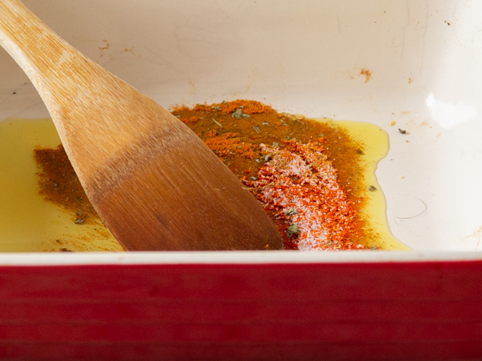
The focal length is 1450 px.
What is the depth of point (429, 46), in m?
0.565
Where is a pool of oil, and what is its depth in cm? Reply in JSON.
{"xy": [47, 224], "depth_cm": 53.4}
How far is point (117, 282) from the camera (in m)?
0.403
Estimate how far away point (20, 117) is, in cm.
57.5
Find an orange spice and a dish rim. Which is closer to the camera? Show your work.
Orange spice: at (266, 169), depth: about 55.1 cm
Dish rim: at (199, 257), depth: about 39.9 cm
Compare the depths: 39.9 < 55.1
Closer: dish rim
